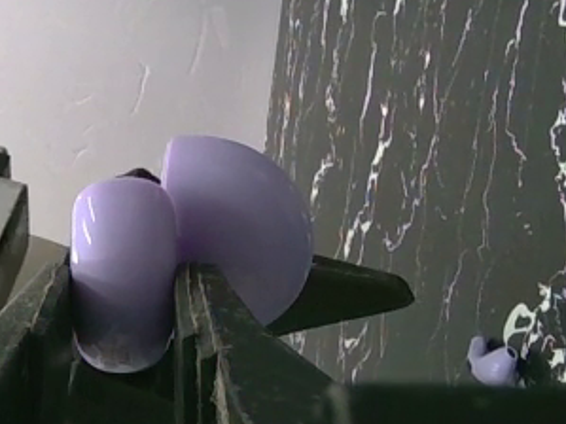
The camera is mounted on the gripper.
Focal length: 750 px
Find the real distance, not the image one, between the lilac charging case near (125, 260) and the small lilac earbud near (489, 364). 193 mm
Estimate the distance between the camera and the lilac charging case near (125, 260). 129 mm
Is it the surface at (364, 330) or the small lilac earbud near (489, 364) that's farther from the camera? the surface at (364, 330)
